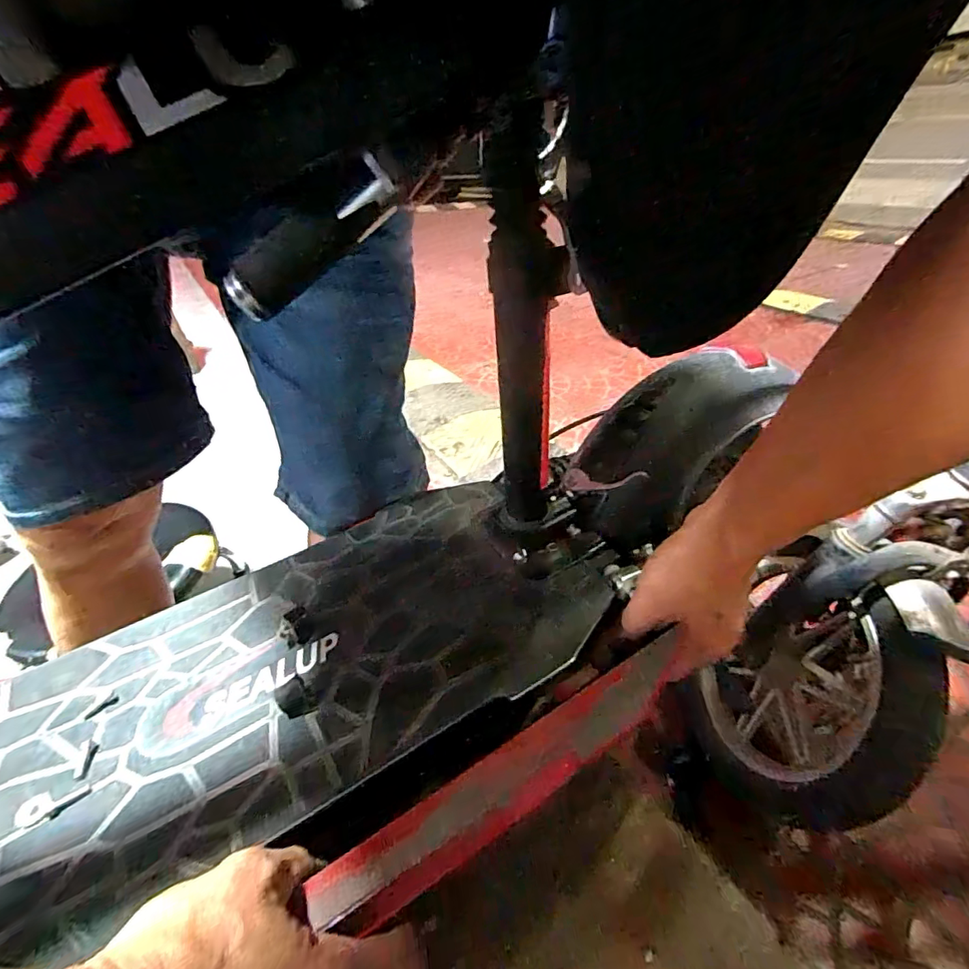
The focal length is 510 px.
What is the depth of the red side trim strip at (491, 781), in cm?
28.2
